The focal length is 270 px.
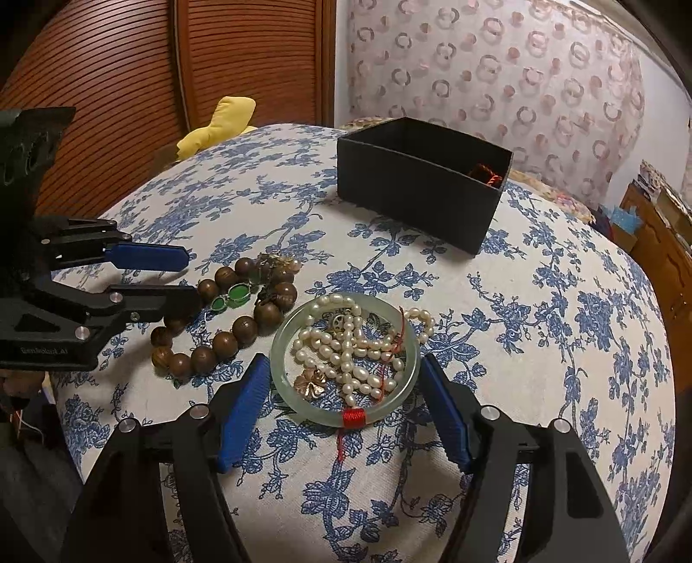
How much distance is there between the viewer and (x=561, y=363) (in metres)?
0.122

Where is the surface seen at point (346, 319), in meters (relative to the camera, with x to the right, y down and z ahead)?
(0.001, 0.014, 0.136)

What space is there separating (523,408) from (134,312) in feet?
0.659

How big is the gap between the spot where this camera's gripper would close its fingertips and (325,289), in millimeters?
49

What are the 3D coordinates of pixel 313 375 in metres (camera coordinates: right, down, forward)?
(-0.014, 0.038, 0.119)

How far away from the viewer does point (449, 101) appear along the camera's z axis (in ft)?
4.842

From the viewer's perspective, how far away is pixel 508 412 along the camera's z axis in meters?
0.107

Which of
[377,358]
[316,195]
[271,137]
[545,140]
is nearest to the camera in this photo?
[377,358]

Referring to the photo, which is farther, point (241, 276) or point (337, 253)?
point (337, 253)

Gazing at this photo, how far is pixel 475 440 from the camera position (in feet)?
0.212

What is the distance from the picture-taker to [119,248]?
12.0 cm

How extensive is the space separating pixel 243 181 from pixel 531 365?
0.301m

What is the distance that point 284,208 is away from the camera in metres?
0.216

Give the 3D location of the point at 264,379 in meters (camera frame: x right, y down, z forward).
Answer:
(-0.035, 0.037, 0.107)

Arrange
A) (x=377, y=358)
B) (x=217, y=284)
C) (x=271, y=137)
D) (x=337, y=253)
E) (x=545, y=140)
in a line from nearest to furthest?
(x=377, y=358)
(x=217, y=284)
(x=337, y=253)
(x=271, y=137)
(x=545, y=140)

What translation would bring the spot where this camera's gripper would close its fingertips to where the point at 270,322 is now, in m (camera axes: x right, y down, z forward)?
(-0.039, -0.021, 0.004)

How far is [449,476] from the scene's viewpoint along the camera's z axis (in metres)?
0.091

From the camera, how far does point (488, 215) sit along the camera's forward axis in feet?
0.498

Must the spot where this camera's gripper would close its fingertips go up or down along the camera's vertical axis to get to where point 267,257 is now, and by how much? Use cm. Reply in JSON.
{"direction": "up", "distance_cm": 5.8}

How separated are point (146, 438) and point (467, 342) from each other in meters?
0.154

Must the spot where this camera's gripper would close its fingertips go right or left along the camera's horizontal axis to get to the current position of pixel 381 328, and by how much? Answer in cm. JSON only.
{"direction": "right", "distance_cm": 1.8}

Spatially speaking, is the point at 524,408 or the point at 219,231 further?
the point at 219,231

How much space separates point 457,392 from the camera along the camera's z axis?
8.5 cm

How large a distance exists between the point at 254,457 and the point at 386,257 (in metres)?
0.144

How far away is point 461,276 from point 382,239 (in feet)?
0.204

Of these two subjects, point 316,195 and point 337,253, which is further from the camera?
point 316,195

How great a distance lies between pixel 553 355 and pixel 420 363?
0.323 feet
